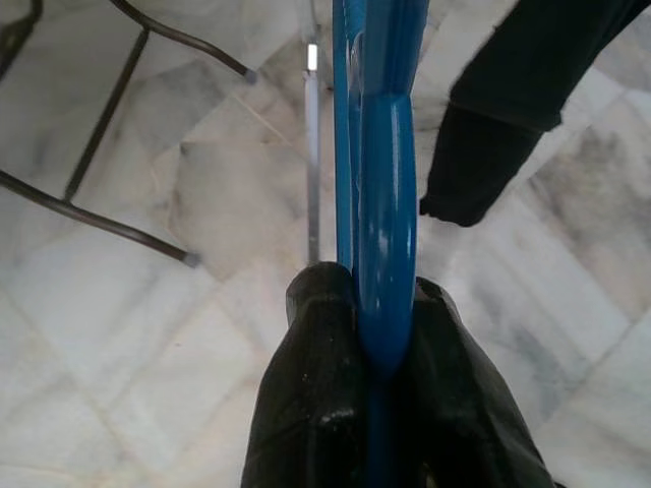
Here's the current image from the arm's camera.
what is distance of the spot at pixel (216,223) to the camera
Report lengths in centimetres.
The spot at pixel (216,223) sits about 80.9 cm away.

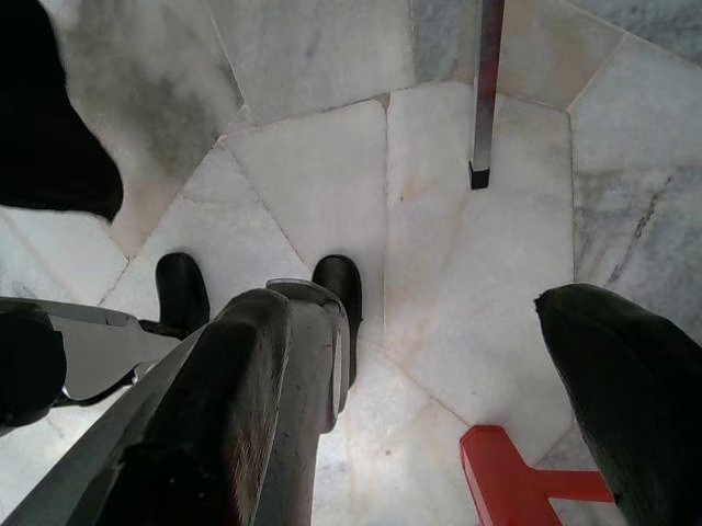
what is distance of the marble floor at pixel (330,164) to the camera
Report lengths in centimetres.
The marble floor at pixel (330,164) sits about 61.4 cm away.

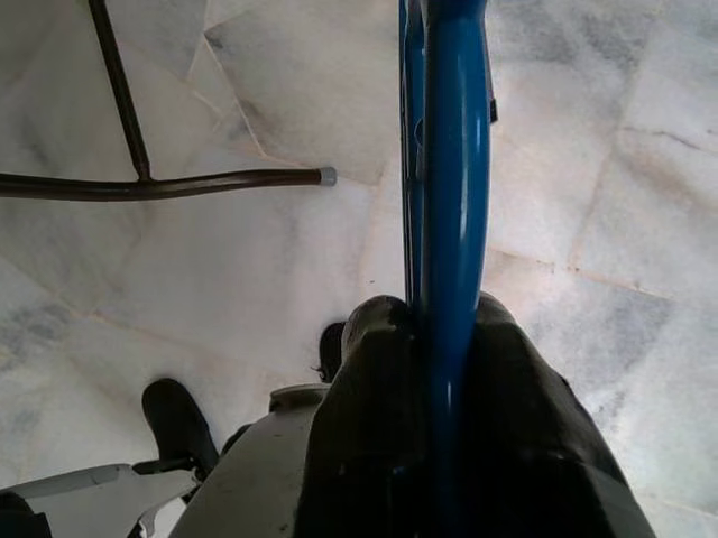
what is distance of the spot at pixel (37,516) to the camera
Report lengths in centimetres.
The spot at pixel (37,516) sits about 37.8 cm away.

